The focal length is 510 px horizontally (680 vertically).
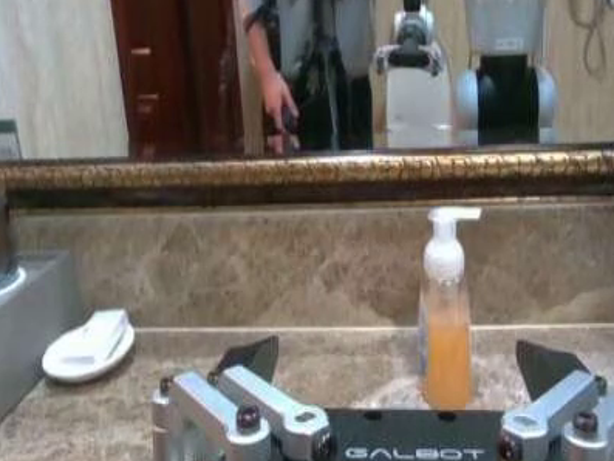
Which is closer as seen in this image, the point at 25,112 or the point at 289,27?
the point at 25,112

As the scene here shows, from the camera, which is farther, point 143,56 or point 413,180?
point 143,56

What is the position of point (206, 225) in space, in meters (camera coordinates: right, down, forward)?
(-0.100, -0.005, 0.536)

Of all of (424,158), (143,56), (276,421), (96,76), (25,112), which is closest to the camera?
(276,421)

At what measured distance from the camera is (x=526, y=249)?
476 millimetres

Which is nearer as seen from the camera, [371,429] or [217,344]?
[371,429]

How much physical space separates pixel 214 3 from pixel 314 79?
550mm

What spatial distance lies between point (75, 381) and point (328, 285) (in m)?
0.250

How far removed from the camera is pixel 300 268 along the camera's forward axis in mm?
526

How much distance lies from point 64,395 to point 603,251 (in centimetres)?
52.6

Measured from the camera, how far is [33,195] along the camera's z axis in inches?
22.32

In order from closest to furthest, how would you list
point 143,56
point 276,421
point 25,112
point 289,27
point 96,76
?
point 276,421, point 25,112, point 96,76, point 289,27, point 143,56

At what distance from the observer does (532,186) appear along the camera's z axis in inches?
18.13

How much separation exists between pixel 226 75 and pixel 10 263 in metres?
1.157

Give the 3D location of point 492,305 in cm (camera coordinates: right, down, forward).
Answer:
(19.2, 5.8, 49.5)

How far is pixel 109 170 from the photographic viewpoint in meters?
0.543

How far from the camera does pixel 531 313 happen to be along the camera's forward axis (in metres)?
0.488

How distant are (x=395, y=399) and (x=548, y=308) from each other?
182 millimetres

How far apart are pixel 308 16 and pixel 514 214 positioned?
82.9 cm

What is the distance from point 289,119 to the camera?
1.117 meters

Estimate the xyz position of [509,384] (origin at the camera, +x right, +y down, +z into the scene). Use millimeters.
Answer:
(182, 103, 431)

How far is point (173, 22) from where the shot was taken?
1.559 metres

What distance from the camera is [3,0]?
30.27 inches
